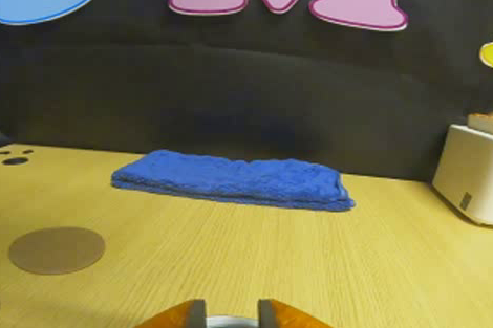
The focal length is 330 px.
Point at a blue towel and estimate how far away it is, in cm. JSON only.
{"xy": [291, 183], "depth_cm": 51.8}
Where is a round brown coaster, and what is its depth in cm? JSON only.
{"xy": [57, 249], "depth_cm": 31.0}
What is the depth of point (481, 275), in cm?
29.4
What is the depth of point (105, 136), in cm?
66.5
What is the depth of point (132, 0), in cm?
50.4
